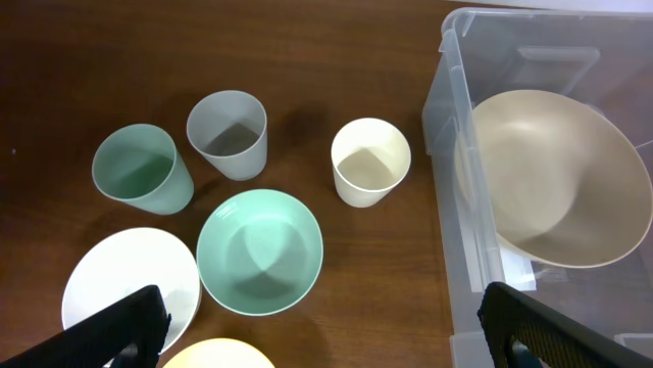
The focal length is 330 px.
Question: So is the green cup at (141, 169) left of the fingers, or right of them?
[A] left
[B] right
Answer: [A] left

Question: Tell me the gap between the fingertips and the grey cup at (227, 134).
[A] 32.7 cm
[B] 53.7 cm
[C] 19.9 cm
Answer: [A] 32.7 cm

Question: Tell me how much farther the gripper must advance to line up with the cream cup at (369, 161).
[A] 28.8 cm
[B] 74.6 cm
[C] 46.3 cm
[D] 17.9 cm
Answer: [A] 28.8 cm

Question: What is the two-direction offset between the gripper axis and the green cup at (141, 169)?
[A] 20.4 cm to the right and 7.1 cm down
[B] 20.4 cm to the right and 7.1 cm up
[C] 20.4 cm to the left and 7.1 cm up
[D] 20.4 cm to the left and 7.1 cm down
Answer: [D] 20.4 cm to the left and 7.1 cm down

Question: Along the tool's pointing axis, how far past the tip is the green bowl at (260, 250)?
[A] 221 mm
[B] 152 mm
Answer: [A] 221 mm

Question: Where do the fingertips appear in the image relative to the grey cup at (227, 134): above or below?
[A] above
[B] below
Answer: [B] below

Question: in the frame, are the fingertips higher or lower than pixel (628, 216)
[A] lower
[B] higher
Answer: [A] lower

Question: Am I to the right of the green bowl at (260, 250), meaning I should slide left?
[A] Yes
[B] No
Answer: [A] Yes

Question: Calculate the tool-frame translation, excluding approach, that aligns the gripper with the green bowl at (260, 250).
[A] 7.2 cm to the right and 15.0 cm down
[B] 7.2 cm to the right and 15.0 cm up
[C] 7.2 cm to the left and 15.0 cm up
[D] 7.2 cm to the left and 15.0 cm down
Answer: [D] 7.2 cm to the left and 15.0 cm down

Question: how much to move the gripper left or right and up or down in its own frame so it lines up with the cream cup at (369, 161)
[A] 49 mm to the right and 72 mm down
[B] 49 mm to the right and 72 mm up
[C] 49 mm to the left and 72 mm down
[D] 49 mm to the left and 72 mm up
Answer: [A] 49 mm to the right and 72 mm down

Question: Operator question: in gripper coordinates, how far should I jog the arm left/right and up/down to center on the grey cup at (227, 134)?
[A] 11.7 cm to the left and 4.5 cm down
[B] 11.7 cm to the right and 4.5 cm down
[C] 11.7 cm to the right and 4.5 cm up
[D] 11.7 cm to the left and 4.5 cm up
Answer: [A] 11.7 cm to the left and 4.5 cm down

